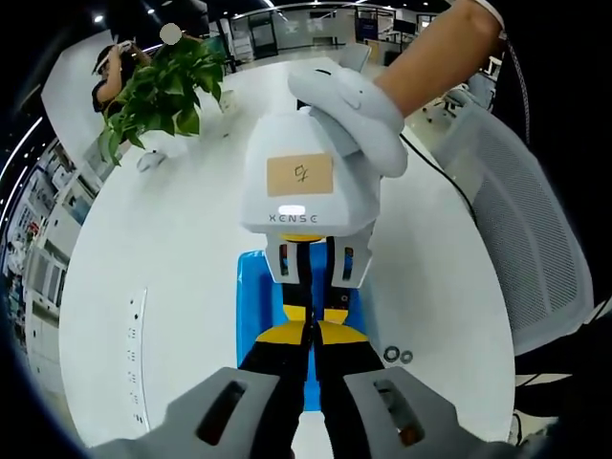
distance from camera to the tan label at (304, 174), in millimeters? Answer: Its depth is about 74 millimeters.
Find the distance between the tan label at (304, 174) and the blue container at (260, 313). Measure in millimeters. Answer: Around 197 millimeters, point to point.
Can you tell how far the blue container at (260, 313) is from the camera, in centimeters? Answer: 22.0 centimeters or so.
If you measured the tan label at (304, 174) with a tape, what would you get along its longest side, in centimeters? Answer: That's around 2.5 centimeters.
